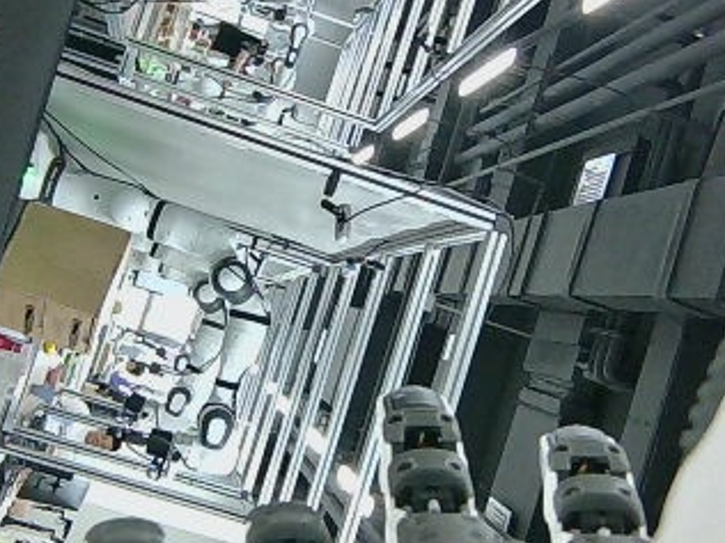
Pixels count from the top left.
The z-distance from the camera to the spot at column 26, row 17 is 0.651 m.
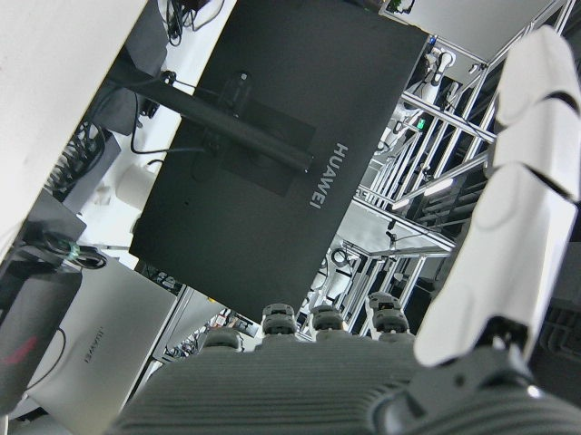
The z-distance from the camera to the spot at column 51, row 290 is 0.630 m.
